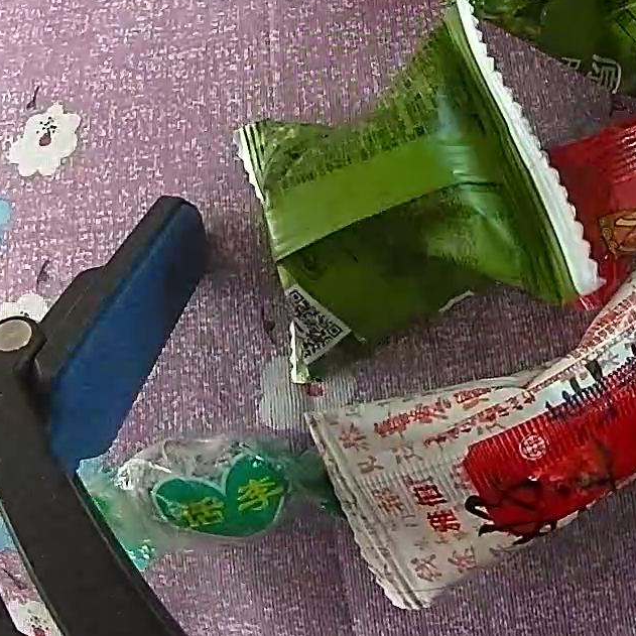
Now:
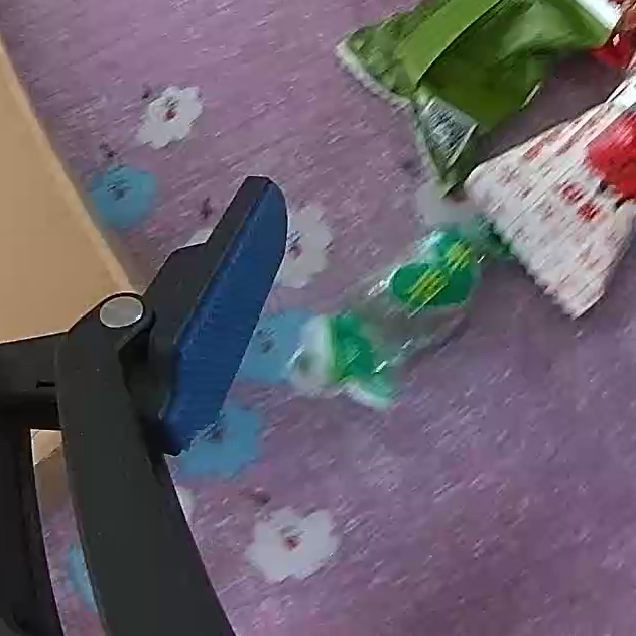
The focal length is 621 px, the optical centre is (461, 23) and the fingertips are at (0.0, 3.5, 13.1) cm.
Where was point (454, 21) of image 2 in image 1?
[353, 197]
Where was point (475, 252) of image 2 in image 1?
[289, 493]
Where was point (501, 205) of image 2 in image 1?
[337, 462]
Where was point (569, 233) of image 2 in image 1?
[411, 533]
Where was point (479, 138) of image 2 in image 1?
[350, 348]
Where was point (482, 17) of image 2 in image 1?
[390, 210]
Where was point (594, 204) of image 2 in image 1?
[455, 516]
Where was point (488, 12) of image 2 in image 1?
[401, 206]
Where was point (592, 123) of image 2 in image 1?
[491, 416]
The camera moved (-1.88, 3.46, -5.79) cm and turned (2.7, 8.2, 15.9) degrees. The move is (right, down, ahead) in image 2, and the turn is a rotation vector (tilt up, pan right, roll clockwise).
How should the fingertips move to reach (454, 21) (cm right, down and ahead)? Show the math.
Match in image 1: (353, 197)
Lens distortion: small
Without the rotation = (353, 197) rotated by (-2.7, -8.2, -15.9) degrees = (317, 271)
Shift in y = 271 − 21 = 250 px
Pixels from centre = 271 − 23 = 248 px
Depth = (focal length × move down − pixels from centre × move ahead) / shift = (621 × 3.46 − 248 × (-5.79)) / 250 = (2148.66 − (-1435.92)) / 250 = 3584.58 / 250 = 14.3 cm
Right of the camera = (x − centre x) × depth / focal length = (454 − 461) × 14.3 / 621 = -0.2 cm
Down from the camera = (y − centre y) × depth / focal length = (21 − 23) × 14.3 / 621 = 0.0 cm
Offset = (right, down, depth) − fingertips = (-0.2, 0.0, 14.3) − (0.0, 3.5, 13.1) = (-0.2, -3.5, 1.2) cm
Between the fingers? no
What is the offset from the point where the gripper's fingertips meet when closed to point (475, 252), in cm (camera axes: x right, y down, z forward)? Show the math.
Match in image 1: (289, 493)
Lens distortion: too large to triangulate
Depth ≈ 12.3 cm
Right of the camera ≈ 0.3 cm
Down from the camera ≈ 4.8 cm
Offset = (right, down, depth) − fingertips = (0.3, 4.8, 12.3) − (0.0, 3.5, 13.1) = (0.3, 1.3, -0.8) cm
Between the fingers? maybe
